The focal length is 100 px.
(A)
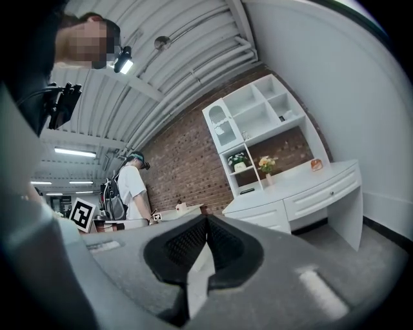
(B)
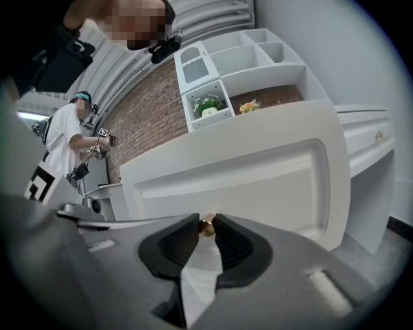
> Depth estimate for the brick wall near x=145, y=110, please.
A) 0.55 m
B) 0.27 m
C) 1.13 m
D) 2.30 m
C
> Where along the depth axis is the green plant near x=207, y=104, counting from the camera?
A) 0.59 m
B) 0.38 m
A
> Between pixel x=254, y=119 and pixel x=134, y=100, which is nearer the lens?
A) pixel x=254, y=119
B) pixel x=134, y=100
A
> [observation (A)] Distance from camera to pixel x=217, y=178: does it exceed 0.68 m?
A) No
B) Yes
B
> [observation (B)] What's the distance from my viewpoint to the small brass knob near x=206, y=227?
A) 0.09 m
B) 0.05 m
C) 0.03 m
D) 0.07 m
A
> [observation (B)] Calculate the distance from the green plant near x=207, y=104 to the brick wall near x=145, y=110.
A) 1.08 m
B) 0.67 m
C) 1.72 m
A
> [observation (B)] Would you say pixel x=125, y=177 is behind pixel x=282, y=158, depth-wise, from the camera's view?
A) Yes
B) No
A
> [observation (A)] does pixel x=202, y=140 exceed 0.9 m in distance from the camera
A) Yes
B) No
A
